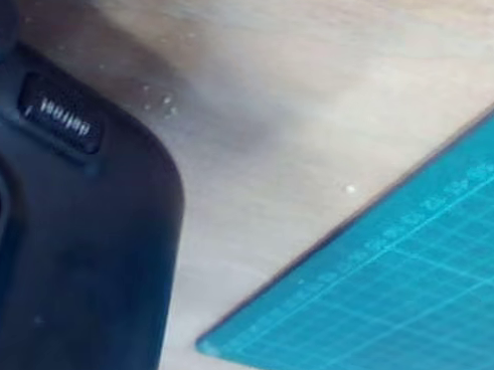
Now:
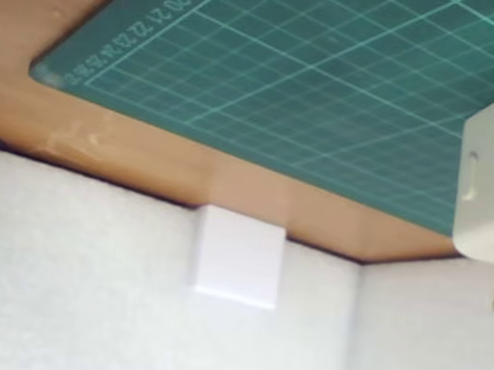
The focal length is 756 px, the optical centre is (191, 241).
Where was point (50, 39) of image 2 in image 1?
[212, 324]
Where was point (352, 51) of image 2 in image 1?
[427, 315]
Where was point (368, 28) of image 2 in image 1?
[434, 300]
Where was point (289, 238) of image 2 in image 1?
out of view
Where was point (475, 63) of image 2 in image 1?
out of view
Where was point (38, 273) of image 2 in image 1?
out of view
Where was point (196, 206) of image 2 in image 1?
out of view
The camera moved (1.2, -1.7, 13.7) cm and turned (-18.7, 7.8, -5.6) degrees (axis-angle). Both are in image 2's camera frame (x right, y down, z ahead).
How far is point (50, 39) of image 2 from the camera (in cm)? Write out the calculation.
In image 1: (212, 324)
Lens distortion: small
Without the rotation = (212, 324) rotated by (18.7, -7.8, 5.6) degrees = (111, 71)
Disparity in x = 111 - 50 = 61 px
Pixels from centre = 111 - 191 = -80 px
Depth = (focal length * move right - pixels from centre * move ahead) / disparity = (756 * 1.2 - (-80) * 13.7) / 61 = (907.2 - (-1096)) / 61 = 2003.2 / 61 = 32.8 cm
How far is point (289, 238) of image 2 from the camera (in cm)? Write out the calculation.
In image 1: out of view, so can't triangulate
Depth by eye: about 60.8 cm
